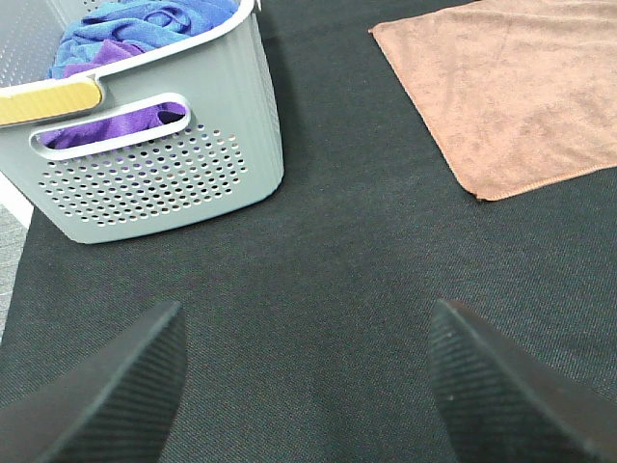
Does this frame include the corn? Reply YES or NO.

NO

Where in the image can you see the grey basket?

[165, 174]

